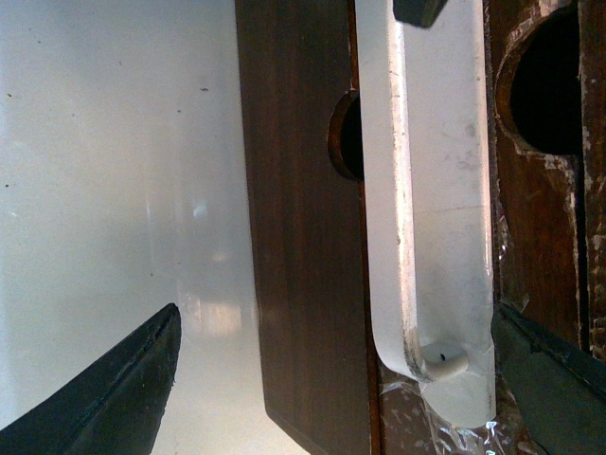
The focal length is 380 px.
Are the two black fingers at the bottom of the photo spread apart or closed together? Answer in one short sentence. The fingers are spread apart.
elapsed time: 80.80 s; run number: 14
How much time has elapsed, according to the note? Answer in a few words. 80.80 s
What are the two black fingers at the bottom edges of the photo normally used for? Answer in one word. Gripping
Where does the half-round notch near (x=346, y=137) sit laterally compared with the fingertips in centimeters? Answer in JSON. Count right as positive. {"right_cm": 1.0}
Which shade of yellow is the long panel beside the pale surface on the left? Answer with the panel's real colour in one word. Brown
